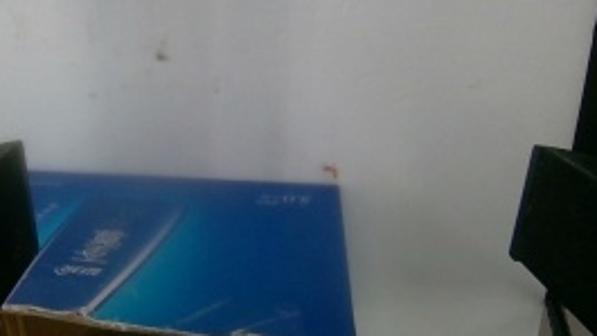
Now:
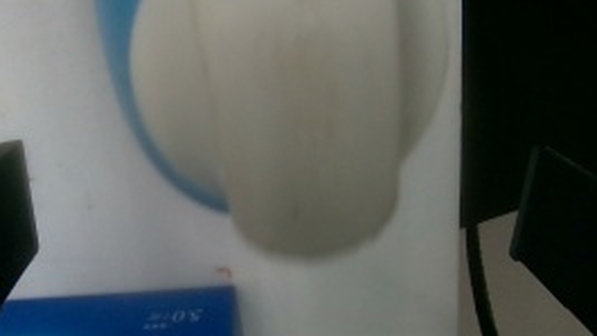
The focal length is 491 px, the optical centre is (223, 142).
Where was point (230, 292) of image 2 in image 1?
[334, 190]
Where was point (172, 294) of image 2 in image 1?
[278, 185]
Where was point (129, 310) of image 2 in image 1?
[239, 191]
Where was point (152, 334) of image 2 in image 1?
[264, 208]
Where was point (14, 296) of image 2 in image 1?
[129, 171]
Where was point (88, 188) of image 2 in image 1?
[218, 72]
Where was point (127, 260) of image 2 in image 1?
[240, 148]
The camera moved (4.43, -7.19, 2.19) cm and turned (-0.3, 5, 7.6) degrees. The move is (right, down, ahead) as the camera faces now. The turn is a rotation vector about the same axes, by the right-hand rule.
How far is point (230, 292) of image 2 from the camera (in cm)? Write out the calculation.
Same point in image 1: (334, 190)
Lens distortion: small
With the camera's turn undone = (334, 190) rotated by (0.3, -5, -7.6) degrees = (295, 175)
Disparity in y = 175 - 292 = -117 px
Pixels from centre = 175 - 142 = 33 px
Depth = (focal length * move down - pixels from centre * move ahead) / disparity = (491 * (-7.19) - 33 * 2.19) / (-117) = (-3530.29 - 72.27) / (-117) = -3602.56 / (-117) = 30.8 cm
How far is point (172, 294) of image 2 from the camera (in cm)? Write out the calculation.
Same point in image 1: (278, 185)
Lens distortion: small
With the camera's turn undone = (278, 185) rotated by (0.3, -5, -7.6) degrees = (240, 177)
Disparity in y = 177 - 294 = -117 px
Pixels from centre = 177 - 142 = 35 px
Depth = (focal length * move down - pixels from centre * move ahead) / disparity = (491 * (-7.19) - 35 * 2.19) / (-117) = (-3530.29 - 76.65) / (-117) = -3606.94 / (-117) = 30.8 cm
